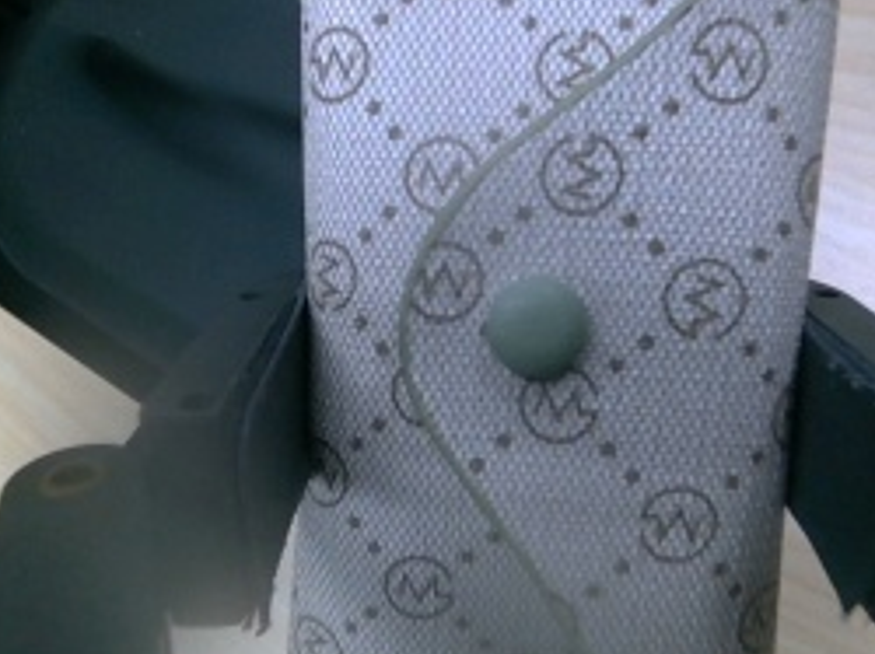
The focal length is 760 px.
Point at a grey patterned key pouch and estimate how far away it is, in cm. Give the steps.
Position in the image: (568, 110)
Opposite edges: (313, 299), (803, 309)
Size in pixels = √((803 − 313)² + (309 − 299)²) = 490 px
Actual size ≈ 5.3 cm
Depth = focal length × actual size ÷ size in pixels = 760 × 5.3 ÷ 490 = 8.2 cm
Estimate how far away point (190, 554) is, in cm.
7.0
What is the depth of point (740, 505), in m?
0.081
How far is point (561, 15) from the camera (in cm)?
7.5
